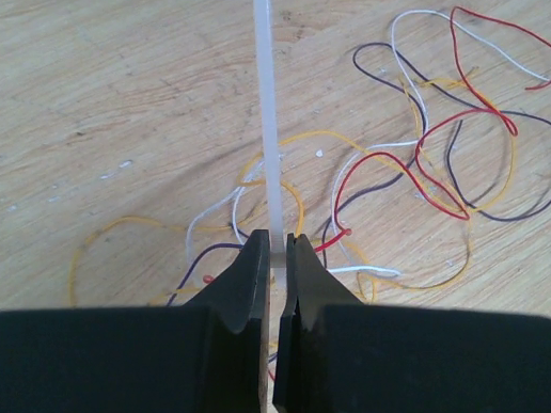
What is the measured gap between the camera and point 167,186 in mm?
298

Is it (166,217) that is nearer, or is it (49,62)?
(166,217)

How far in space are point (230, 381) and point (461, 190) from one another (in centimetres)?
30.5

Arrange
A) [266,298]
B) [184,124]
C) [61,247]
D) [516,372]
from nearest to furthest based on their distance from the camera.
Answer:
[516,372] < [266,298] < [61,247] < [184,124]

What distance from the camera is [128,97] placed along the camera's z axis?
31.3cm

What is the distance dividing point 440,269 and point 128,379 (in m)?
0.30

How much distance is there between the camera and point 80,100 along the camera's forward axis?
30.9 cm

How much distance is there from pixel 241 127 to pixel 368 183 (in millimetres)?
104

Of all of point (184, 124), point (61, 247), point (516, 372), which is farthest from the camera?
point (184, 124)

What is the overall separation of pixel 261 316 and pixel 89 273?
238 mm

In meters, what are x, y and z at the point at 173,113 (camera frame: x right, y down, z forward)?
(-0.076, -0.070, 0.313)

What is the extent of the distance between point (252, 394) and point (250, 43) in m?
0.32

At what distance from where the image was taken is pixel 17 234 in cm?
28.1

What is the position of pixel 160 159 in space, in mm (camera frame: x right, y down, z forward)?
(-83, -34, 302)

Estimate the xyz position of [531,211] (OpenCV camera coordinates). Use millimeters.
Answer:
(195, 4, 314)

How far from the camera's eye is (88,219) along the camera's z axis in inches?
11.32

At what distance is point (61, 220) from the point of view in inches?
11.25

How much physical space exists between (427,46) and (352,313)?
36.4 centimetres

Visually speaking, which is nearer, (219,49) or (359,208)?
(359,208)

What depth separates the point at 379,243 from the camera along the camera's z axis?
0.979 ft

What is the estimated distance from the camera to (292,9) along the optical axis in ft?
1.13

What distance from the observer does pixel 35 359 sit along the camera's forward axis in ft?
0.11

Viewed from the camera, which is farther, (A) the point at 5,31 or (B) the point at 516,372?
(A) the point at 5,31
